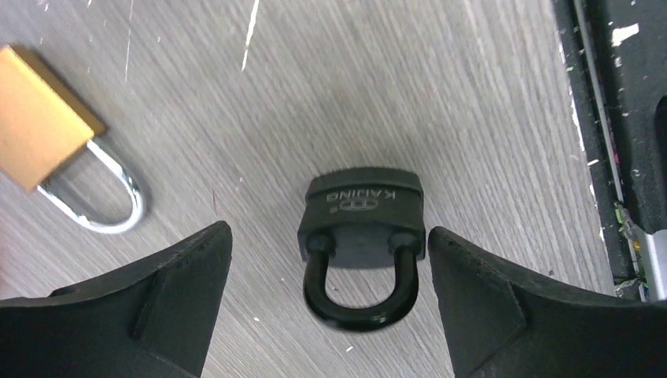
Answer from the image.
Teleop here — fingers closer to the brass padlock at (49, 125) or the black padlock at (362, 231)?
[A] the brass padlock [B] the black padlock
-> [B] the black padlock
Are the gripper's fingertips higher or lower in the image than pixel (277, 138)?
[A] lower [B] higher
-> [A] lower
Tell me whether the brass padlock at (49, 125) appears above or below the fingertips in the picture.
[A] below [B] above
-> [B] above
